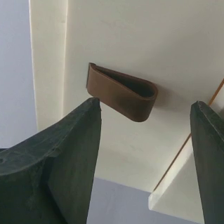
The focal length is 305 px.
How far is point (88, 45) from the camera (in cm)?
14.2
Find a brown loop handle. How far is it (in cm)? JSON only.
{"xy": [123, 92], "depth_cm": 14.6}
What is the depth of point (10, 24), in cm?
56.0
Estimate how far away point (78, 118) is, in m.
0.11
